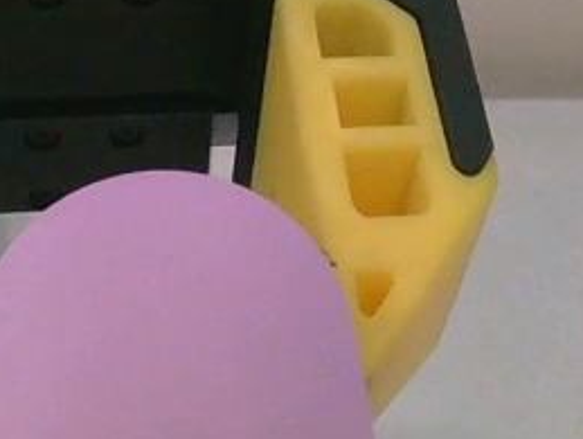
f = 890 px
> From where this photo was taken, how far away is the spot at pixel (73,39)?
About 149 millimetres.
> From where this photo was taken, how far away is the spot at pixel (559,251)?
About 580 millimetres.
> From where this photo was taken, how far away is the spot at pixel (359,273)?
About 109 millimetres.
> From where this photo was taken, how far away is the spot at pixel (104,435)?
About 82 millimetres.
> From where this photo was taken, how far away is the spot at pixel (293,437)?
About 85 millimetres.
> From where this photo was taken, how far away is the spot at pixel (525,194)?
About 627 millimetres.
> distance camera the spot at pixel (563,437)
That's 466 millimetres.
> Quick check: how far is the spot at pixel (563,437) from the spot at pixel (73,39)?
Just about 387 millimetres.
